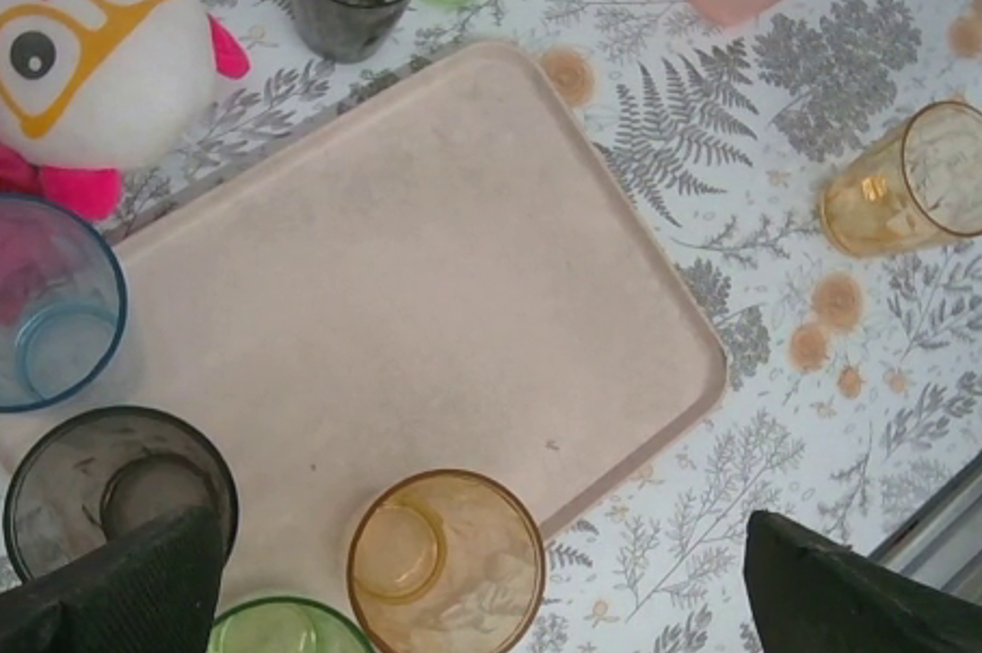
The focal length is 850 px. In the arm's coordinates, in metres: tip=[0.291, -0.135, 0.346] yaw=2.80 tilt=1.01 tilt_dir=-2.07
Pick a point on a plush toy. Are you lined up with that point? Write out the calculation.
Plush toy: pixel (87, 50)
Going straight down, the gripper lands at: (336, 521)
Offset right in the image ≈ -0.124 m
Offset up in the image ≈ 0.213 m
Image right, in the arm's axes = (cos(yaw), sin(yaw)) = (cos(2.80), sin(2.80)) = (-0.942, 0.335)
Image up, in the arm's axes = (-sin(yaw), cos(yaw)) = (-0.335, -0.942)
Move = offset right × image right + offset up × image up = -0.124 × (-0.942, 0.335) + 0.213 × (-0.335, -0.942) = (0.045, -0.242) m
Goal = tip + move = (0.291, -0.135) + (0.045, -0.242) = (0.336, -0.377) m
Distance to move = √(0.045² + (-0.242)²) = 0.246 m
Lined up (within 0.02 m)? 0.246 ≥ 0.02, so no
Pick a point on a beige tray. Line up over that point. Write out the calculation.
Beige tray: pixel (429, 288)
Going straight down, the gripper lands at: (336, 521)
Offset right in the image ≈ 0.050 m
Offset up in the image ≈ 0.136 m
Image right, in the arm's axes = (cos(yaw), sin(yaw)) = (cos(2.80), sin(2.80)) = (-0.942, 0.335)
Image up, in the arm's axes = (-sin(yaw), cos(yaw)) = (-0.335, -0.942)
Move = offset right × image right + offset up × image up = 0.050 × (-0.942, 0.335) + 0.136 × (-0.335, -0.942) = (-0.093, -0.111) m
Goal = tip + move = (0.291, -0.135) + (-0.093, -0.111) = (0.198, -0.246) m
Distance to move = √((-0.093)² + (-0.111)²) = 0.145 m
Already lined up (within 0.02 m)? 0.145 ≥ 0.02, so no
